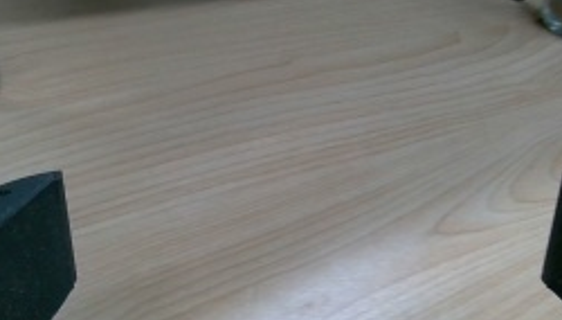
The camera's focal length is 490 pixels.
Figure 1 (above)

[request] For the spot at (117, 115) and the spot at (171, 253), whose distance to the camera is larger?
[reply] The spot at (117, 115).
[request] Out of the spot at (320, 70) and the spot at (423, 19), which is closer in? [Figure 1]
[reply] The spot at (320, 70).
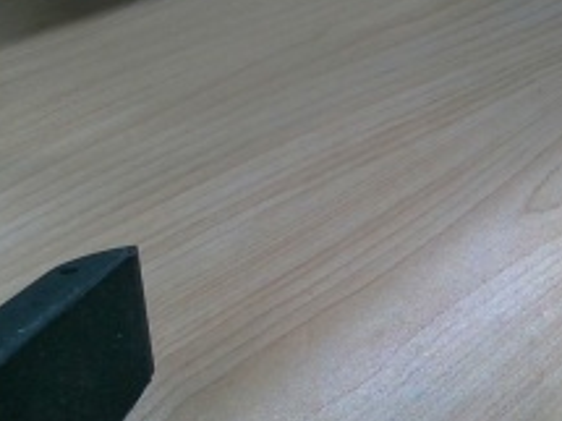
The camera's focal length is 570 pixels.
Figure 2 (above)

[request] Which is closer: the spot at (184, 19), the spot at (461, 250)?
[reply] The spot at (461, 250).
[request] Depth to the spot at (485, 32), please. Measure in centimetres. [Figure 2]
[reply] Around 25.3 cm.
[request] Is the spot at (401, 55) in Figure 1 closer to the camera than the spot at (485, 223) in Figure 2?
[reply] No.
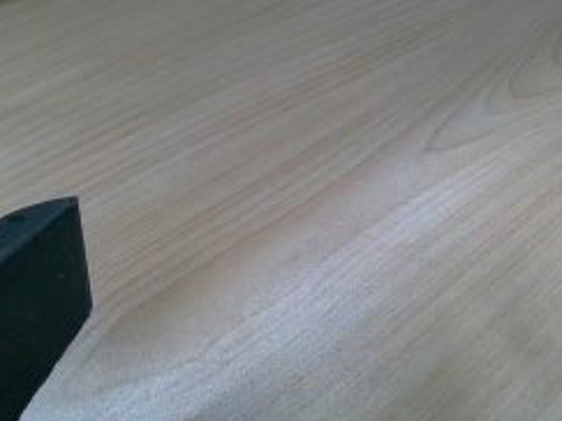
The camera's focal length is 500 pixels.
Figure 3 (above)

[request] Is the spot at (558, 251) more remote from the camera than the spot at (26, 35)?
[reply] No.
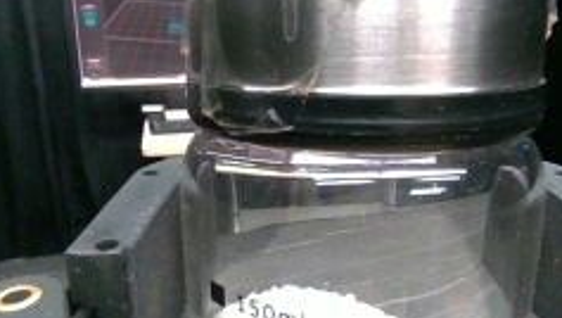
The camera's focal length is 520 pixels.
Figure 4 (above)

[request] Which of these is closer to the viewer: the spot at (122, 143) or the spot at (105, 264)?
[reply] The spot at (105, 264).
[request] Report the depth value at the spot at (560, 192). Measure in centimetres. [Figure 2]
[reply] Around 17.4 cm.
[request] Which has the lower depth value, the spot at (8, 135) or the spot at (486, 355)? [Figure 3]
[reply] The spot at (486, 355).
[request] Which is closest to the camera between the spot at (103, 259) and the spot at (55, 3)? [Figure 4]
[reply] The spot at (103, 259).
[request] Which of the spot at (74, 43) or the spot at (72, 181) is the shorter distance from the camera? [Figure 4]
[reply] The spot at (74, 43).
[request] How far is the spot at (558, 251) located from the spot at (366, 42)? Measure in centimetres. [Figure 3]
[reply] Around 12.5 cm.
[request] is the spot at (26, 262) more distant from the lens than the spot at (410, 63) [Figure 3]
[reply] No.
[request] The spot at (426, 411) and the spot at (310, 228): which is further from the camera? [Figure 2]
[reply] The spot at (310, 228).
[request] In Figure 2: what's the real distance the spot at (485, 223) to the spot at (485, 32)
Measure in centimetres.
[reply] Around 12.4 cm.
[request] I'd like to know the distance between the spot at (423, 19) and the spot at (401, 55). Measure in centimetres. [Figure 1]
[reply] Around 7.8 cm.
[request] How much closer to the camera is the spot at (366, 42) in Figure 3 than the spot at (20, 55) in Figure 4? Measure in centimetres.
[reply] 168.8 cm.
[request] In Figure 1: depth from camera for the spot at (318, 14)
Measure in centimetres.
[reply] Around 35.1 cm.
